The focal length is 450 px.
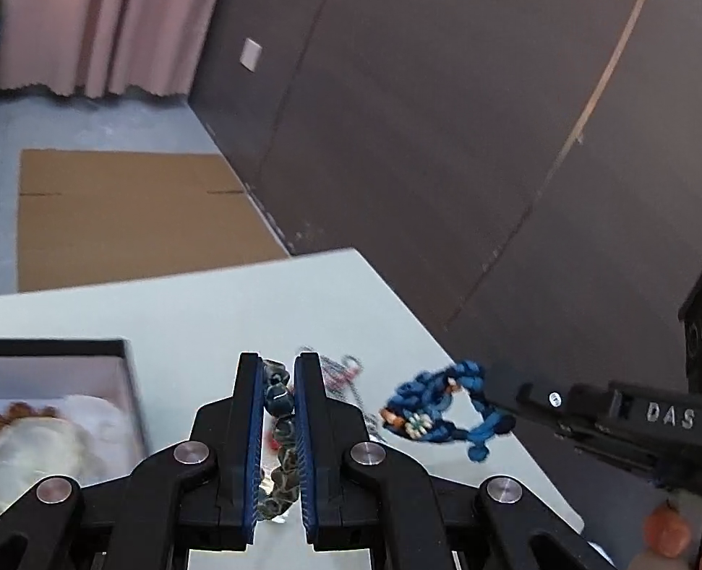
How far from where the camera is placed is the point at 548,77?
23.84 inches

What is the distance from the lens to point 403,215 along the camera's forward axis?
875 millimetres

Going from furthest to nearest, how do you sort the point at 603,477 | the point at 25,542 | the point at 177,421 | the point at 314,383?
the point at 603,477 > the point at 177,421 > the point at 314,383 > the point at 25,542

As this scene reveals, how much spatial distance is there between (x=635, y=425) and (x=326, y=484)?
13.1 centimetres

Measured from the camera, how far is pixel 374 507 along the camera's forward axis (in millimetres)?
70

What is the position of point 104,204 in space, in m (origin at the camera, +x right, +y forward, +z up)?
(-0.624, 0.996, 0.202)

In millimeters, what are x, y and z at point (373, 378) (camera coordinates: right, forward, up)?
(19, 351, -75)

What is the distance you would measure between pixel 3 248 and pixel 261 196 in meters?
0.730

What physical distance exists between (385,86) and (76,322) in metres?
0.791

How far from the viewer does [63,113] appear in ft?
3.986

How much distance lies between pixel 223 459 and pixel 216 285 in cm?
28.9

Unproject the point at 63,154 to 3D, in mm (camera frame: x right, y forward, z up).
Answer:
(-827, 1060, 375)

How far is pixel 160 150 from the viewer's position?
128.7 centimetres

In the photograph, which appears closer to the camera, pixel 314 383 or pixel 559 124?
pixel 314 383

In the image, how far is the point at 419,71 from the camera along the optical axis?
0.792 m

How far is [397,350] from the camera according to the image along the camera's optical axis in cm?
38.4

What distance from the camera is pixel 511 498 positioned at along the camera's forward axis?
6.6 cm

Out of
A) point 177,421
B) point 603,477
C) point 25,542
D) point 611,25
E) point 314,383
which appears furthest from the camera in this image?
point 603,477

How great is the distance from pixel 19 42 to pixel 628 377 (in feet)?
5.933

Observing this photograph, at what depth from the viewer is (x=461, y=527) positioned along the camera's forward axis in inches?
2.63

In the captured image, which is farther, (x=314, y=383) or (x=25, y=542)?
(x=314, y=383)

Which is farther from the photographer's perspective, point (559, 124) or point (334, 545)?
point (559, 124)

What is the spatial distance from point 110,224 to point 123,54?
2.454 feet
